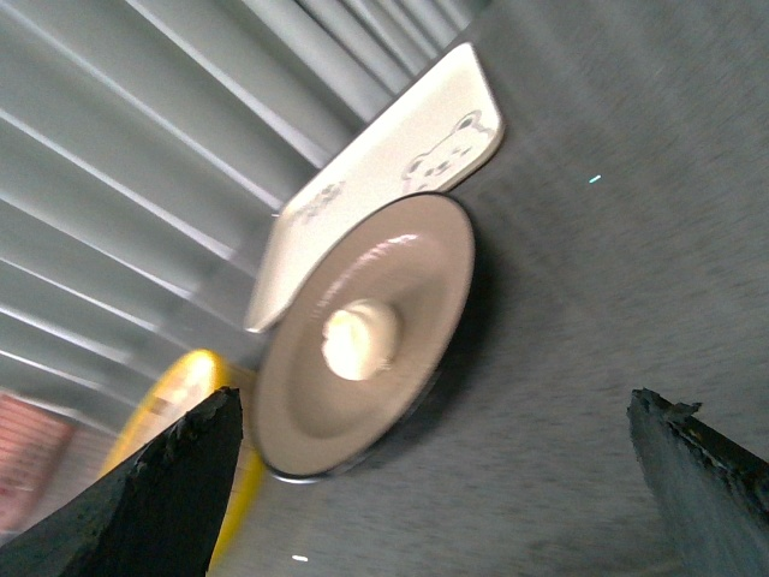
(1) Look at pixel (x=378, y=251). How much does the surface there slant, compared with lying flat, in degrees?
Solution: 31°
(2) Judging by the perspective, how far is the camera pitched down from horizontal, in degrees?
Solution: 29°
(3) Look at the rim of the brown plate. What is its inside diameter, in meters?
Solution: 0.199 meters
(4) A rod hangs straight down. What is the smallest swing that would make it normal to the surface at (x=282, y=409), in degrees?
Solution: 26°
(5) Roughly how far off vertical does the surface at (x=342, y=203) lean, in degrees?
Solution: 89°
